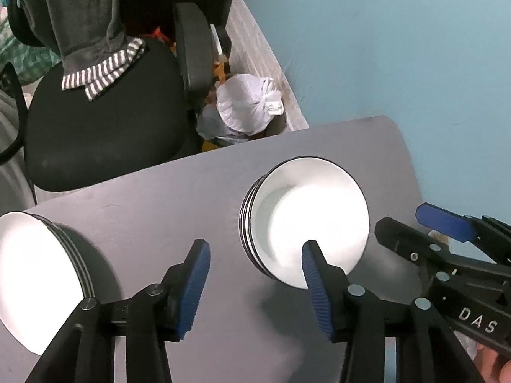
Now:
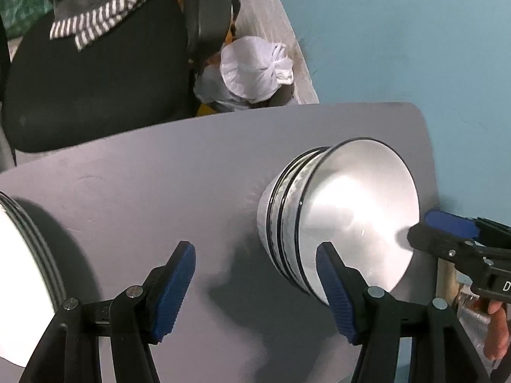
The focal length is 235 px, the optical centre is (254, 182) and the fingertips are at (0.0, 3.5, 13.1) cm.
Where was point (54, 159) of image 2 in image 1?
[80, 193]
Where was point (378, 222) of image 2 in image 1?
[351, 225]
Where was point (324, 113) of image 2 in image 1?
[306, 136]
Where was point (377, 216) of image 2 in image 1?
[347, 221]
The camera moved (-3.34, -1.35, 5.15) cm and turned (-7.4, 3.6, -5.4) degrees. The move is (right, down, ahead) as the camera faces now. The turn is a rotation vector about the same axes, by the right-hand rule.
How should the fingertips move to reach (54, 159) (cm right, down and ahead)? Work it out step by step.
Match in image 1: (80, 193)
Lens distortion: too large to triangulate
Estimated depth ≈ 14.8 cm
Right of the camera ≈ -17.4 cm
Down from the camera ≈ -2.0 cm
Offset = (right, down, depth) - fingertips = (-17.4, -2.0, 14.8) - (0.0, 3.5, 13.1) = (-17.4, -5.5, 1.7) cm
Between the fingers? no
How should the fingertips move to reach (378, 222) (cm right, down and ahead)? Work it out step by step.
Match in image 1: (351, 225)
Lens distortion: too large to triangulate
Estimated depth ≈ 16.5 cm
Right of the camera ≈ 9.8 cm
Down from the camera ≈ 3.2 cm
Offset = (right, down, depth) - fingertips = (9.8, 3.2, 16.5) - (0.0, 3.5, 13.1) = (9.8, -0.3, 3.4) cm
Between the fingers? no
